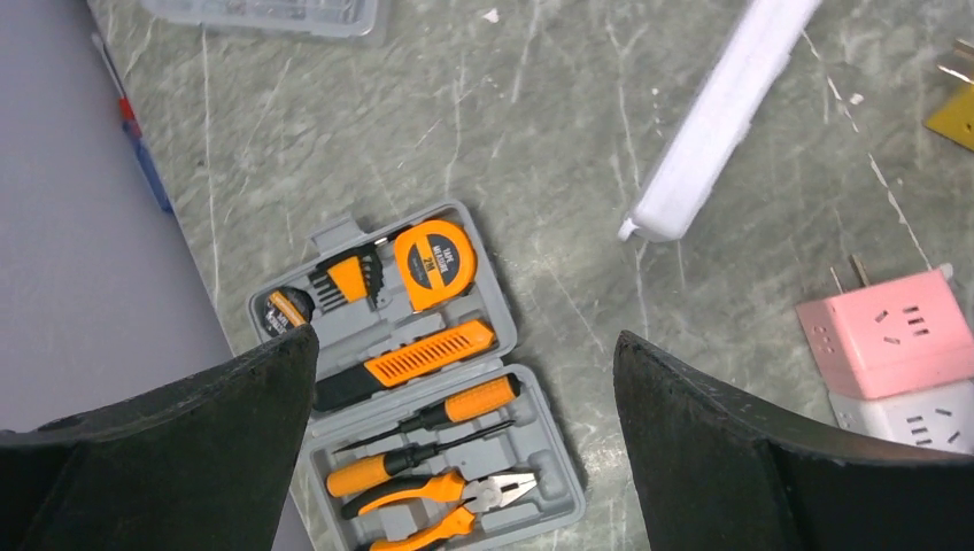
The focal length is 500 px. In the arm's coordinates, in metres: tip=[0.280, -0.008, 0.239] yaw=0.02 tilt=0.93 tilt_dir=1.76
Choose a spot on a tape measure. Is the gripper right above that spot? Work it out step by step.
Tape measure: at (434, 249)
Going straight down, the gripper lands at: (546, 308)
Offset right in the picture ≈ -0.078 m
Offset up in the picture ≈ 0.043 m
Picture right, in the arm's axes = (cos(yaw), sin(yaw)) = (cos(0.02), sin(0.02)) = (1.000, 0.020)
Picture up, in the arm's axes = (-sin(yaw), cos(yaw)) = (-0.020, 1.000)
Move = offset right · picture right + offset up · picture up = -0.078 · (1.000, 0.020) + 0.043 · (-0.020, 1.000) = (-0.079, 0.041) m
Goal = tip + move = (0.280, -0.008) + (-0.079, 0.041) = (0.201, 0.033) m
Length of the move = √((-0.079)² + 0.041²) = 0.089 m
Lined up (within 0.02 m)? 0.089 ≥ 0.02, so no
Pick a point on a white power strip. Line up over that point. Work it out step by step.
White power strip: at (678, 186)
Going straight down, the gripper lands at: (546, 308)
Offset right in the picture ≈ 0.082 m
Offset up in the picture ≈ 0.072 m
Picture right, in the arm's axes = (cos(yaw), sin(yaw)) = (cos(0.02), sin(0.02)) = (1.000, 0.020)
Picture up, in the arm's axes = (-sin(yaw), cos(yaw)) = (-0.020, 1.000)
Move = offset right · picture right + offset up · picture up = 0.082 · (1.000, 0.020) + 0.072 · (-0.020, 1.000) = (0.081, 0.074) m
Goal = tip + move = (0.280, -0.008) + (0.081, 0.074) = (0.361, 0.066) m
Length of the move = √(0.081² + 0.074²) = 0.110 m
Lined up before moving (within 0.02 m)? 0.110 ≥ 0.02, so no
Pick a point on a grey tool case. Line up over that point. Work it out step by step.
Grey tool case: at (370, 326)
Going straight down, the gripper lands at: (546, 308)
Offset right in the picture ≈ -0.136 m
Offset up in the picture ≈ -0.016 m
Picture right, in the arm's axes = (cos(yaw), sin(yaw)) = (cos(0.02), sin(0.02)) = (1.000, 0.020)
Picture up, in the arm's axes = (-sin(yaw), cos(yaw)) = (-0.020, 1.000)
Move = offset right · picture right + offset up · picture up = -0.136 · (1.000, 0.020) + (-0.016) · (-0.020, 1.000) = (-0.136, -0.019) m
Goal = tip + move = (0.280, -0.008) + (-0.136, -0.019) = (0.144, -0.027) m
Length of the move = √((-0.136)² + (-0.019)²) = 0.137 m
Lined up before moving (within 0.02 m)? 0.137 ≥ 0.02, so no
